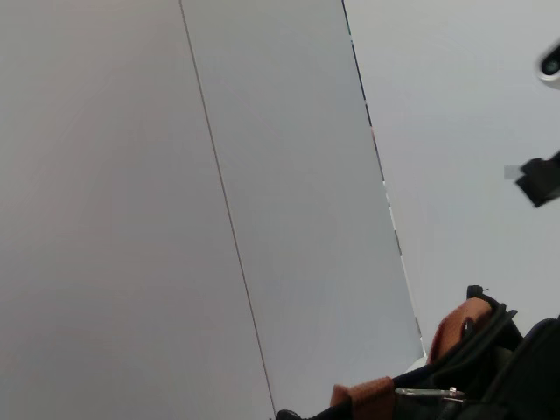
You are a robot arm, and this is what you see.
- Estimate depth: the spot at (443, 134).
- About 86.1 centimetres.
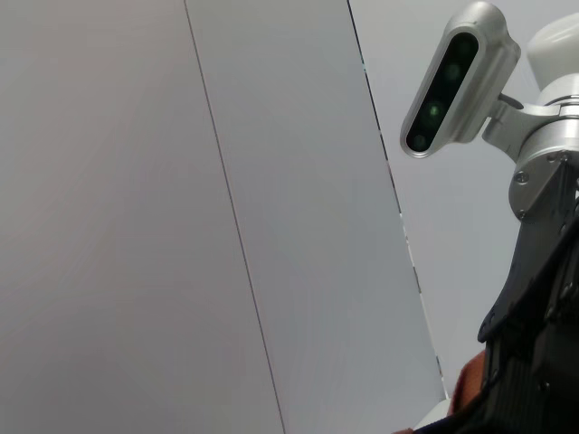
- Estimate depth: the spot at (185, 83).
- About 56.1 centimetres.
